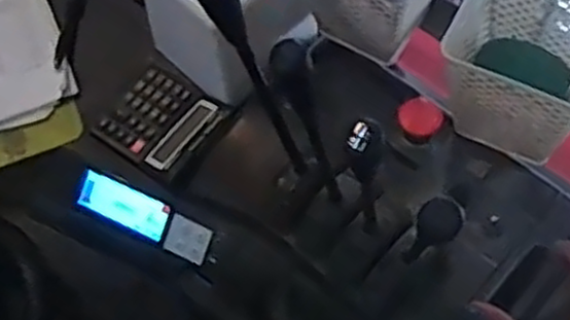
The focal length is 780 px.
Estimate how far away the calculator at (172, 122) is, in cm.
76.6
